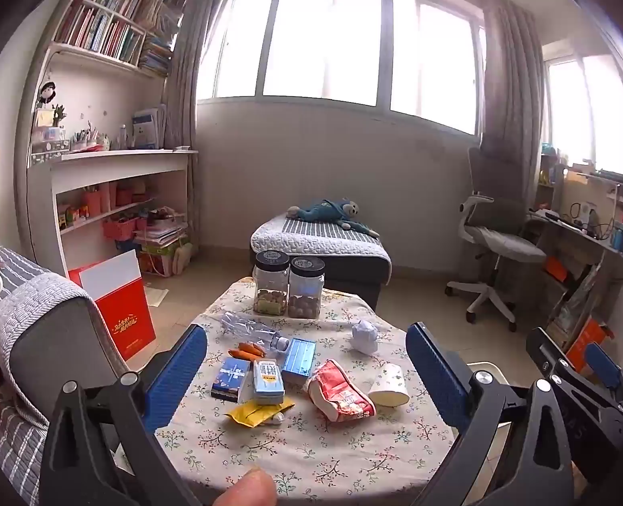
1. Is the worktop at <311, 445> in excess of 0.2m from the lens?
Yes
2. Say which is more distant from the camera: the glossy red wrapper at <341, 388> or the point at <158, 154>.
point at <158, 154>
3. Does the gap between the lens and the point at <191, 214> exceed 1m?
Yes
